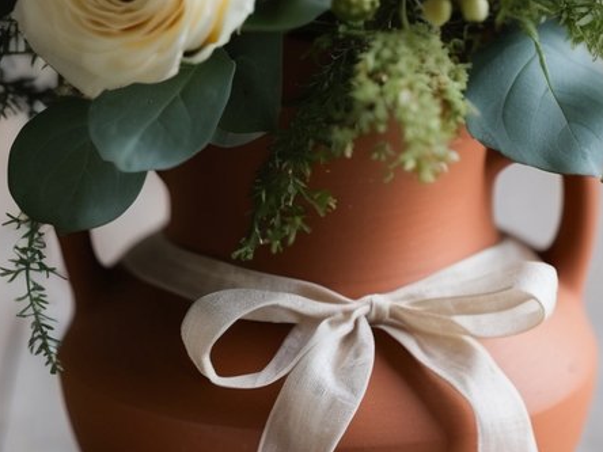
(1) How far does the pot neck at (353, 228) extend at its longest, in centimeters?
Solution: approx. 11.0 centimeters
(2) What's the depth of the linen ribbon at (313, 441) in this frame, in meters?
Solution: approx. 0.779 meters
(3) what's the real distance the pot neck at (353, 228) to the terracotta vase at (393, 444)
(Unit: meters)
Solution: approx. 0.074 meters
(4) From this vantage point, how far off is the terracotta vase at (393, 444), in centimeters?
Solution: approx. 78.8 centimeters
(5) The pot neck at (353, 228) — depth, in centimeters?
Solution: approx. 81.2 centimeters
